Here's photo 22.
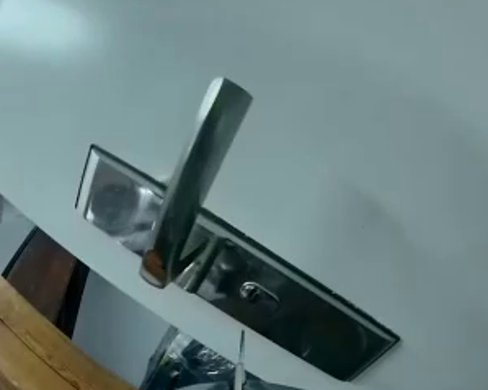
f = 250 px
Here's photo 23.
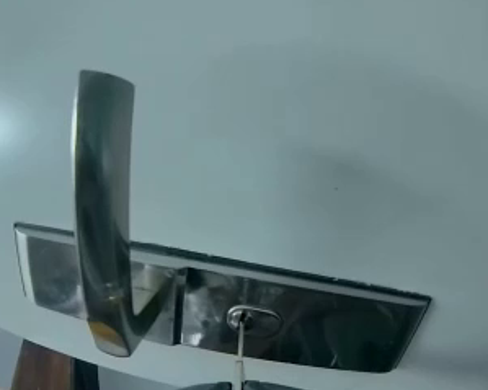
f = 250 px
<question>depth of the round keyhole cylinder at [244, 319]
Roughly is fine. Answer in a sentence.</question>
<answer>Its depth is about 15 centimetres.</answer>
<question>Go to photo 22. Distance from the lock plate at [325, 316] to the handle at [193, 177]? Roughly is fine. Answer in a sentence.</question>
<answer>It comes to 16 centimetres.</answer>
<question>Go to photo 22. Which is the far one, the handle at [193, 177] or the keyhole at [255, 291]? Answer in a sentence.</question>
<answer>The keyhole is deeper.</answer>
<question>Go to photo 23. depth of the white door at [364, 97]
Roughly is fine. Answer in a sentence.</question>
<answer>It's 14 centimetres away.</answer>
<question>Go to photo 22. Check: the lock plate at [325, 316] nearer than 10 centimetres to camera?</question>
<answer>No.</answer>
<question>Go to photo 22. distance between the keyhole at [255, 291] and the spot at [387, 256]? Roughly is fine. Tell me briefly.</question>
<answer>Somewhere around 11 centimetres.</answer>
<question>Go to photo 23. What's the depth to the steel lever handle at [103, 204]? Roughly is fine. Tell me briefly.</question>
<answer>Approximately 9 centimetres.</answer>
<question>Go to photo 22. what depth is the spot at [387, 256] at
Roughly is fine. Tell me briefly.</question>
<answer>18 centimetres.</answer>
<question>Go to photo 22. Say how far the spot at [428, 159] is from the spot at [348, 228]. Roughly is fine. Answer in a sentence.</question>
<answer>It comes to 8 centimetres.</answer>
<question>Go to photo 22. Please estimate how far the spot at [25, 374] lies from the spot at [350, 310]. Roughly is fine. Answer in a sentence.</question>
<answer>That's roughly 55 centimetres.</answer>
